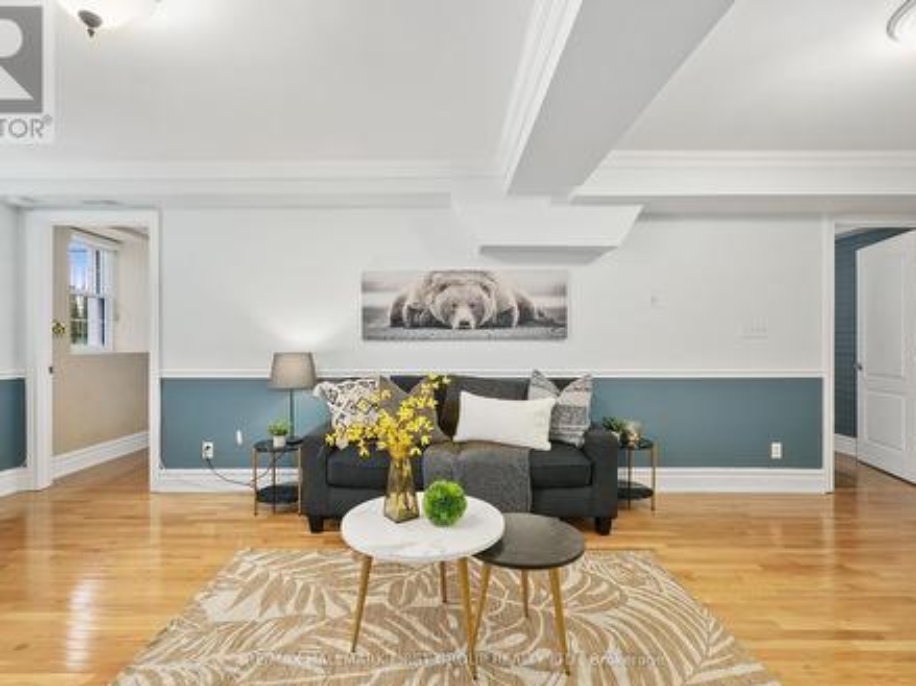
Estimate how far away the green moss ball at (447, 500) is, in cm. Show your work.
Opposite edges: (444, 479), (444, 527)
Physical size: about 18.1 cm
Size in pixels = 527 - 479 = 48 px
Focal length: about 530 px
Distance from the camera = focal length * physical size / size in pixels = 530 * 18.1 / 48 = 199.9 cm
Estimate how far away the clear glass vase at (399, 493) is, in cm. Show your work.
Opposite edges: (395, 456), (401, 522)
Physical size: about 26.5 cm
Size in pixels = sqrt((401 - 395)^2 + (522 - 456)^2) = 66 px
Distance from the camera = focal length * physical size / size in pixels = 530 * 26.5 / 66 = 212.8 cm
